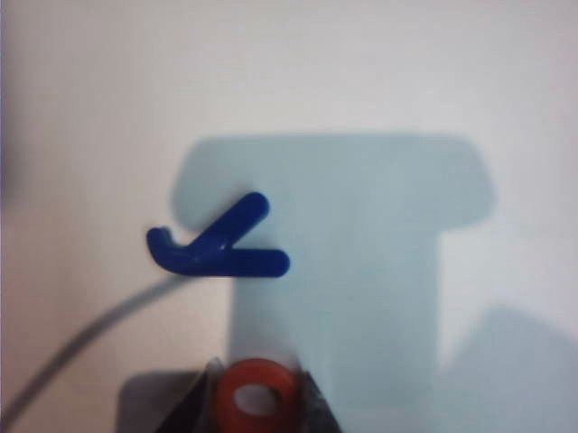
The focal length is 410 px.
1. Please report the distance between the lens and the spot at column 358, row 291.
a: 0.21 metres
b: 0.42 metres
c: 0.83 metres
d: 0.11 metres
d
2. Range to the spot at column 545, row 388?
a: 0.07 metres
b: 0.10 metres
b
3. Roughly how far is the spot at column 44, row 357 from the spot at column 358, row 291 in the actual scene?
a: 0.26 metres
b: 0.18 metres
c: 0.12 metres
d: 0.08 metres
d
